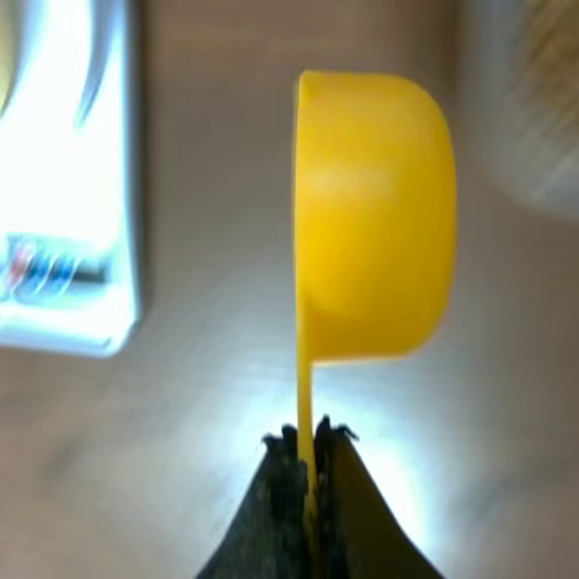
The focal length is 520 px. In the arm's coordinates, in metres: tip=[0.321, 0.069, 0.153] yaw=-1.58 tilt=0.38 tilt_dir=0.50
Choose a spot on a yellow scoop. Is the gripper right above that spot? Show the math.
Yellow scoop: at (375, 171)
Spot straight below the gripper: (361, 327)
Error right in the picture ~ 0.013 m
Error up in the picture ~ 0.056 m
Picture right, in the arm's axes = (cos(yaw), sin(yaw)) = (cos(-1.58), sin(-1.58)) = (-0.009, -1.000)
Picture up, in the arm's axes = (-sin(yaw), cos(yaw)) = (1.000, -0.009)
Move = error right * picture right + error up * picture up = 0.013 * (-0.009, -1.000) + 0.056 * (1.000, -0.009) = (0.056, -0.014) m
New position = tip + move = (0.321, 0.069) + (0.056, -0.014) = (0.377, 0.055) m
Distance to move = sqrt(0.056**2 + (-0.014)**2) = 0.058 m
Lined up (within 0.02 m)? 0.058 >= 0.02, so no
